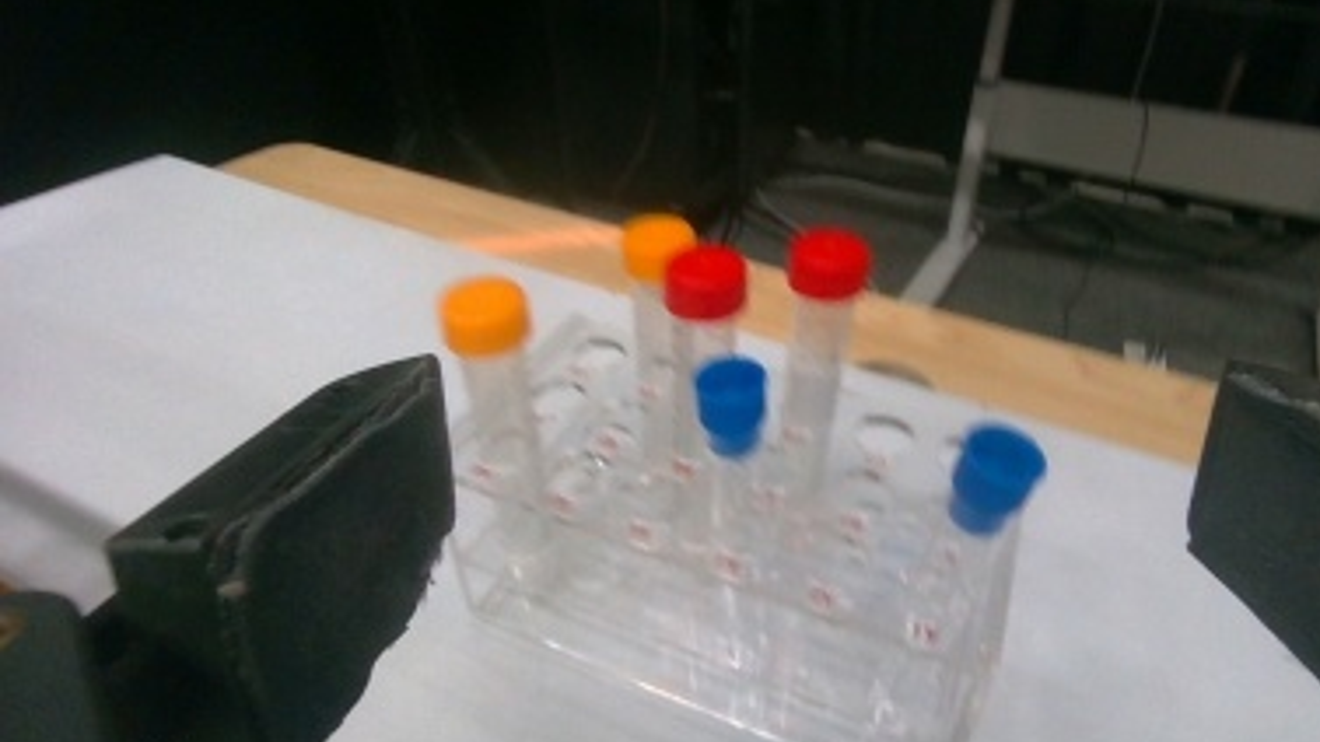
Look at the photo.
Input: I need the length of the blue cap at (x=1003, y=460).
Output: about 2.3 cm
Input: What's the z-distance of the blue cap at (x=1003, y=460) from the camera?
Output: about 14.9 cm
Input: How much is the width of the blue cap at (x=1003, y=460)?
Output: about 1.3 cm
